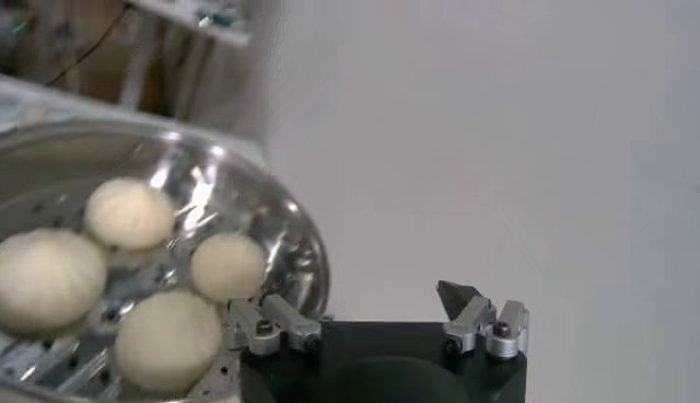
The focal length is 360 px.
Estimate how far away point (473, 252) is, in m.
0.419
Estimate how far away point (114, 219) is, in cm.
32.9
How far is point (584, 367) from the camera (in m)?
0.314
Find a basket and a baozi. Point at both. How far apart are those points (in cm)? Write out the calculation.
Basket: at (296, 246), depth: about 39.3 cm
Baozi: at (129, 211), depth: about 33.3 cm
Gap across the image: about 15.3 cm
Depth gap = 39.3 - 33.3 = 6.0 cm
Total distance = sqrt(gap across the image^2 + depth gap^2) = sqrt(15.3^2 + 6.0^2) = 16.4 cm
